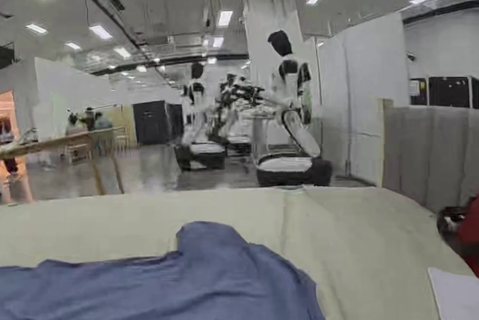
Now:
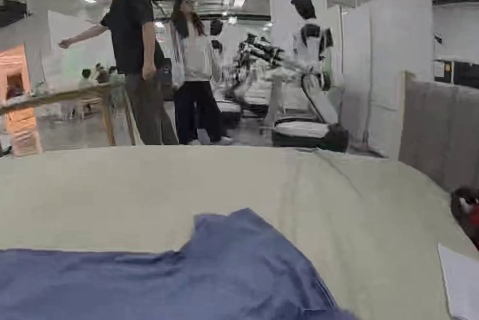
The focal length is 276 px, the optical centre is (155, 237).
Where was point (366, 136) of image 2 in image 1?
[349, 166]
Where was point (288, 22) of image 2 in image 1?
[266, 60]
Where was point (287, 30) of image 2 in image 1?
[265, 68]
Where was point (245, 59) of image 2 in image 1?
[227, 100]
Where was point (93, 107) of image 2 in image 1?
[81, 153]
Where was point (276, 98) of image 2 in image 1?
[258, 136]
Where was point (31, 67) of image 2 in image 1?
[19, 114]
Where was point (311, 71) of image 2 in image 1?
[291, 107]
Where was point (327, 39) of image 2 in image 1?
[304, 74]
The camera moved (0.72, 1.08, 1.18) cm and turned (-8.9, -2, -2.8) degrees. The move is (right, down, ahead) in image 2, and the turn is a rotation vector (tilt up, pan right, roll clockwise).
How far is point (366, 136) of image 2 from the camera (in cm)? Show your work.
Match in image 1: (349, 166)
Lens distortion: too large to triangulate
Estimated depth ≈ 245.0 cm
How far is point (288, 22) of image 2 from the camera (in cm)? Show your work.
Match in image 1: (266, 60)
Lens distortion: too large to triangulate
Estimated depth ≈ 387.8 cm
